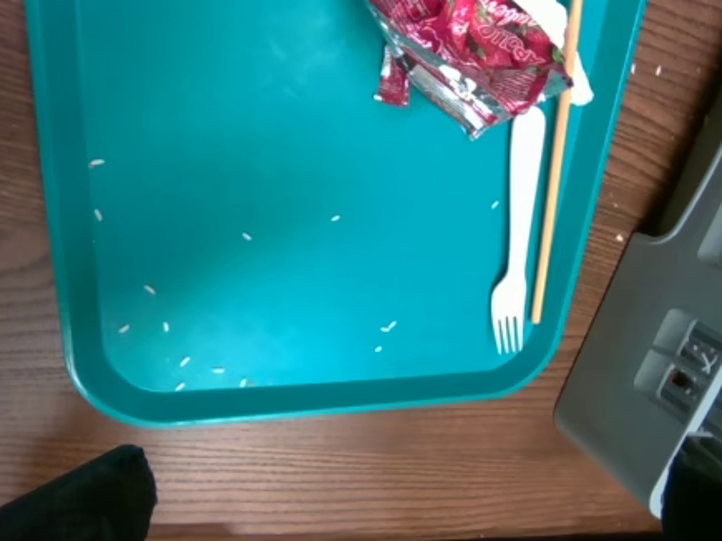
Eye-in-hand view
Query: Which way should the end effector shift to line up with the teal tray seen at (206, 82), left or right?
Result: Left.
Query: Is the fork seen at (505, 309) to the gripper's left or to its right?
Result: Right.
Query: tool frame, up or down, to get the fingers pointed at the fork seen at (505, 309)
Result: Down.
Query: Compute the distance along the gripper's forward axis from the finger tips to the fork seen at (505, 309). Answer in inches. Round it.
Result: 10 inches.
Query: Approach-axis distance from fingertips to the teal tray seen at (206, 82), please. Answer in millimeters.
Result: 203 millimeters.
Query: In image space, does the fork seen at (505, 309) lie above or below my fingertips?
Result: Above.
